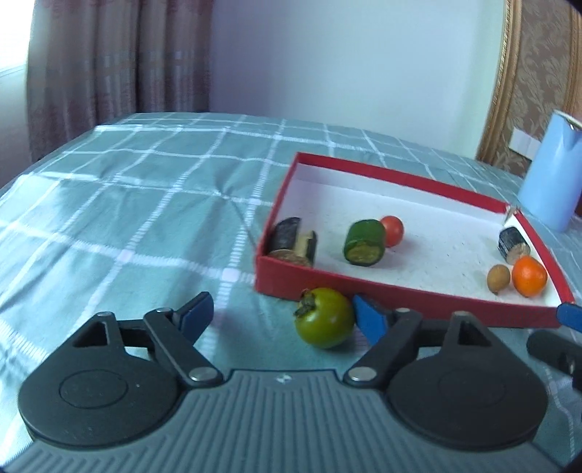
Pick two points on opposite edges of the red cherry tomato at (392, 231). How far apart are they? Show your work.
Actual size: about 2.6 cm
Edges: (389, 215), (396, 245)
Size in pixels = sqrt((396 - 389)^2 + (245 - 215)^2) = 31 px
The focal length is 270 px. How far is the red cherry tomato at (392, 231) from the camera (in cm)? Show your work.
Depth = focal length * actual size / size in pixels = 270 * 2.6 / 31 = 22.6 cm
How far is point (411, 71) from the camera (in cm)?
83.4
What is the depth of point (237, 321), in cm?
15.8
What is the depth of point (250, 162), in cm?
34.7
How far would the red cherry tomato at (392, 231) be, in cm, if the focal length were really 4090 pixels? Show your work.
Depth = focal length * actual size / size in pixels = 4090 * 2.6 / 31 = 343.0 cm
